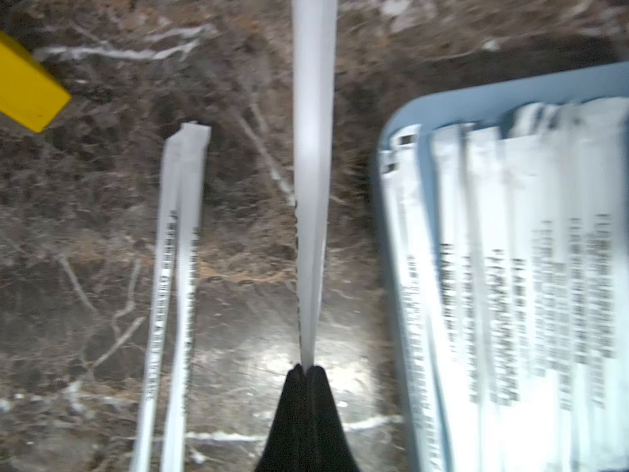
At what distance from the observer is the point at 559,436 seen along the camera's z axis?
7.35 inches

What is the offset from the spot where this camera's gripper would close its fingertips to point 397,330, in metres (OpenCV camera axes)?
(0.058, 0.008, 0.077)

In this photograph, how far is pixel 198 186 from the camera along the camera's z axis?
155mm

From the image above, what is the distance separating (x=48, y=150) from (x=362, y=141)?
189 mm

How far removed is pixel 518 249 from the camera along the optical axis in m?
0.174

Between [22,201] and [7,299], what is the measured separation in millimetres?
57

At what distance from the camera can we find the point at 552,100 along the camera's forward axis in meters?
0.162

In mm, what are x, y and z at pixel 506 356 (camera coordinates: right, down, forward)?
(123, 72, 179)

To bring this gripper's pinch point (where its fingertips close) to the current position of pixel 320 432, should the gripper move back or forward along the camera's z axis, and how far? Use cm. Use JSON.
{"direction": "back", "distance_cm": 3.0}

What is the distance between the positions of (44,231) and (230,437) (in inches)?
6.59

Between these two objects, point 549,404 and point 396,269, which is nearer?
point 396,269

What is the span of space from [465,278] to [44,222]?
25.9 centimetres

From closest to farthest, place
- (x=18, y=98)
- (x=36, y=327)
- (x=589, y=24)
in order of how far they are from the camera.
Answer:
(x=18, y=98)
(x=36, y=327)
(x=589, y=24)

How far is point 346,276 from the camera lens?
0.173 meters

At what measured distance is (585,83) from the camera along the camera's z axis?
0.495ft

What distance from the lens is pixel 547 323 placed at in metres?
0.181

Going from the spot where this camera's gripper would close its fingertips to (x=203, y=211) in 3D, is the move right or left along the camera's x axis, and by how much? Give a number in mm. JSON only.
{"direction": "left", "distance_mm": 63}

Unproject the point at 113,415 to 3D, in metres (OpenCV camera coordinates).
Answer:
(-0.128, 0.107, 0.164)

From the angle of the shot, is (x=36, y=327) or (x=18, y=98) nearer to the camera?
(x=18, y=98)

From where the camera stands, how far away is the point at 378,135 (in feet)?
0.549

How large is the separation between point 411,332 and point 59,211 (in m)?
0.223

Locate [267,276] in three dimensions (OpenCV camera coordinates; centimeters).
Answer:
(-3.0, 2.4, 16.7)

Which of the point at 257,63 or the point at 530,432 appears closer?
the point at 257,63

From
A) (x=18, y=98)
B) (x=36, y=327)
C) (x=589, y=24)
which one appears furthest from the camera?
(x=589, y=24)

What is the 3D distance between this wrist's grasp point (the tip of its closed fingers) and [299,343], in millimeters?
78

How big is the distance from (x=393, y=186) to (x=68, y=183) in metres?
0.194

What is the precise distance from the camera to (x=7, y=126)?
143 millimetres
